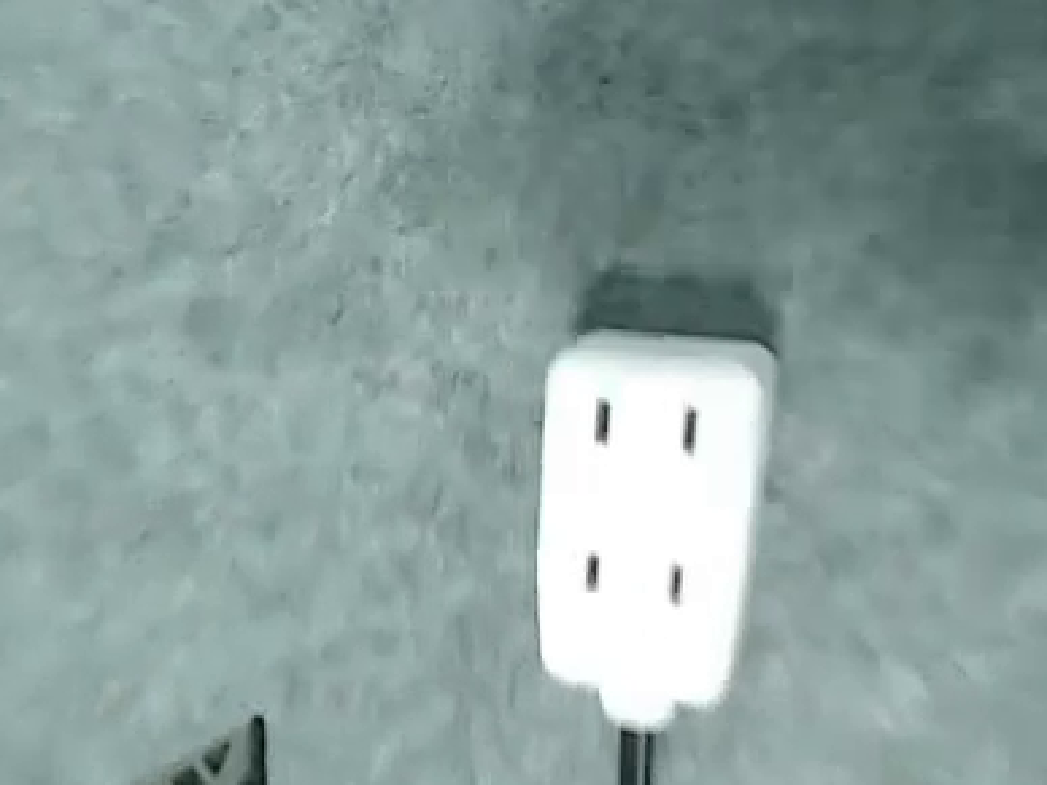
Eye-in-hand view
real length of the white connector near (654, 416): 6.3 centimetres
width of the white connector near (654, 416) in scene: 3.1 centimetres
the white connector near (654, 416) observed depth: 17.3 centimetres
